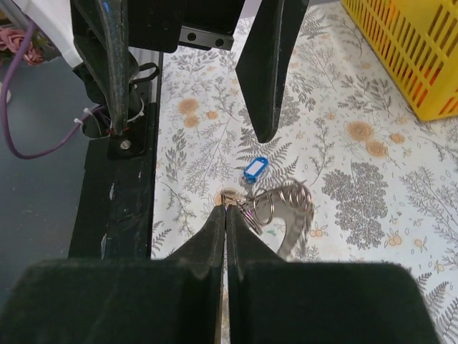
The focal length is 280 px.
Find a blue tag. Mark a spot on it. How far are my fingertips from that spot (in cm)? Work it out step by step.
Where the fingertips would meet: pixel (226, 211), depth ≈ 14.9 cm
Blue tag: pixel (258, 165), depth ≈ 43.3 cm
Ahead = object depth − fingertip depth = 43.3 − 14.9 = 28.4 cm
Right of the fingertips ≈ 4.7 cm
Down from the fingertips ≈ -3.4 cm
Straight-line distance = √(ahead² + right² + down²) = √(28.4² + 4.7² + (-3.4)²) = 29.0 cm
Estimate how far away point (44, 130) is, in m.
0.557
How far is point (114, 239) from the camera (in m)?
0.409
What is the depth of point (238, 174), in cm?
43.6
